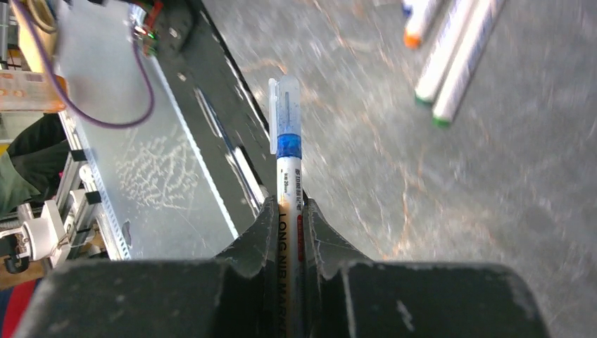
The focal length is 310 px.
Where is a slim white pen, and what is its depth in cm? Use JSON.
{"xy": [475, 34], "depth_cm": 18.5}
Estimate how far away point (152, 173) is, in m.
0.489
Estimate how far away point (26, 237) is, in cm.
76.4
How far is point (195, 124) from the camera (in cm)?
39.5
